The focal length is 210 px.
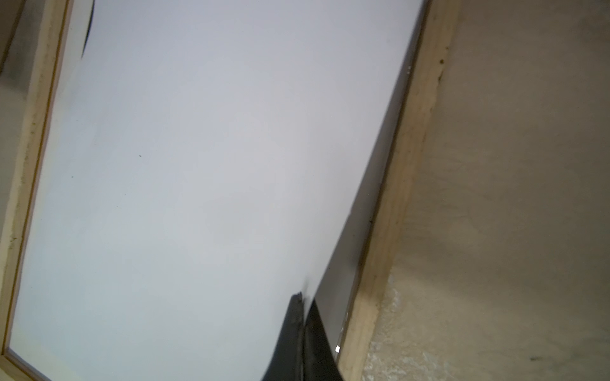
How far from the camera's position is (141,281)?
0.471ft

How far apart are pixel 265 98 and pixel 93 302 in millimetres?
191

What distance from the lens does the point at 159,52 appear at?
15.4 cm

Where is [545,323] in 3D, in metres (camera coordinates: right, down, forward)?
(0.133, 0.069, 0.117)

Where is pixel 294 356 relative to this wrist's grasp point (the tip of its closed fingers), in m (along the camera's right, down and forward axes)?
(-0.001, -0.004, -0.032)

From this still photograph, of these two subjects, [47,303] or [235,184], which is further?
[47,303]

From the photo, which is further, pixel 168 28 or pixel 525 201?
pixel 168 28

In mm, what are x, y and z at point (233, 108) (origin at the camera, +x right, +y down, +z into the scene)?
(-39, -43, 123)

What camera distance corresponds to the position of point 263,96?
0.116 m

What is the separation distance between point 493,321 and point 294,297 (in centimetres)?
12.0

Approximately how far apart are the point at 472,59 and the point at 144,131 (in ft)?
0.718

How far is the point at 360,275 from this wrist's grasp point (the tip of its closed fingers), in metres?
0.049

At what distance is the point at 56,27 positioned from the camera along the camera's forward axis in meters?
0.195

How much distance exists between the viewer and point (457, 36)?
0.130m

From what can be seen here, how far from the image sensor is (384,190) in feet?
0.402

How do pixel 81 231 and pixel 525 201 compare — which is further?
pixel 81 231

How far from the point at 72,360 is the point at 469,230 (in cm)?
30.2

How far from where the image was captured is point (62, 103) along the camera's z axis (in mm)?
195

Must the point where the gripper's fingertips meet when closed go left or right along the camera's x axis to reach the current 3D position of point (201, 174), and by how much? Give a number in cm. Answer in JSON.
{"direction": "left", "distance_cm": 5.9}

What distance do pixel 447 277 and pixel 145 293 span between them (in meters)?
0.193

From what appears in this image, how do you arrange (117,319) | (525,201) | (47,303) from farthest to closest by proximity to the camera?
1. (47,303)
2. (117,319)
3. (525,201)

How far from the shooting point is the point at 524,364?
119mm

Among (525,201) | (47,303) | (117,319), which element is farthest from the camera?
(47,303)

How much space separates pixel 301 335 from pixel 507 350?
0.133 m

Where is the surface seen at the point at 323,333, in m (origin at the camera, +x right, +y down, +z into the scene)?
(0.007, 0.046, 0.072)

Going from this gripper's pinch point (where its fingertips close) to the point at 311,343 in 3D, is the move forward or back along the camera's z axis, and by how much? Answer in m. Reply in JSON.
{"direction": "back", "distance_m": 0.027}

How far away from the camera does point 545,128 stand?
118 millimetres
